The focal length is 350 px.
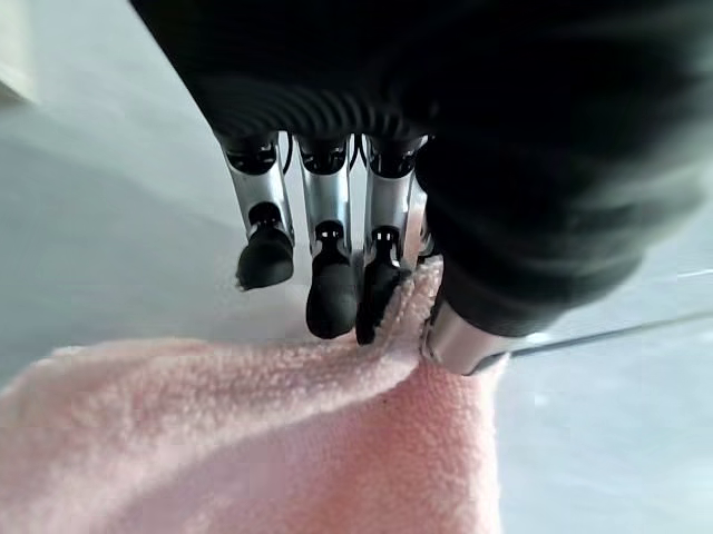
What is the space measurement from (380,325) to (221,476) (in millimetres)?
100

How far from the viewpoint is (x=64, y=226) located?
23.3 centimetres

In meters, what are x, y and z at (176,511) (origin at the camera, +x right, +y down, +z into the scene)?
(-0.083, 0.099, 0.156)

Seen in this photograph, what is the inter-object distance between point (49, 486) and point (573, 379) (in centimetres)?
37.7

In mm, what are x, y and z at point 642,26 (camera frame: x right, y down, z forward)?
(27, -26, 34)

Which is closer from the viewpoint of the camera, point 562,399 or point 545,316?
point 545,316

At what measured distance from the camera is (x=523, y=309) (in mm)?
74

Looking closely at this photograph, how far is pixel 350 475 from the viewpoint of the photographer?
0.167 meters

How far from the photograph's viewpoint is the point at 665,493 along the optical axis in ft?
1.176

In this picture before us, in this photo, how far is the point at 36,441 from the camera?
14.0 centimetres

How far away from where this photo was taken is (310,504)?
16.7 cm

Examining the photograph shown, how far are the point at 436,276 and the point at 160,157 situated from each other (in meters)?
0.221

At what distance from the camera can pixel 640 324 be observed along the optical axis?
336 millimetres

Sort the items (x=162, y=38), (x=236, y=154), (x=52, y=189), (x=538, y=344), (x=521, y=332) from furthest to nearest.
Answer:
(x=538, y=344) > (x=52, y=189) > (x=236, y=154) > (x=521, y=332) > (x=162, y=38)

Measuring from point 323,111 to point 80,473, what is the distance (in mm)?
175

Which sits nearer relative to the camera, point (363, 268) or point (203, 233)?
point (363, 268)

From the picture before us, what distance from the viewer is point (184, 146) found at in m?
0.252

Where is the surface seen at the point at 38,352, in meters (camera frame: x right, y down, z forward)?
(-0.195, 0.039, 0.210)

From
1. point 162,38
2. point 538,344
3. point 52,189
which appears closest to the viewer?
point 162,38

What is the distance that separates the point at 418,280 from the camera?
143 mm

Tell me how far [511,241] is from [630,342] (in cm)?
36.5

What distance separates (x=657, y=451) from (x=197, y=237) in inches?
18.64

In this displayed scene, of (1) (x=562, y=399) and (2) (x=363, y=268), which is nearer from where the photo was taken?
(2) (x=363, y=268)
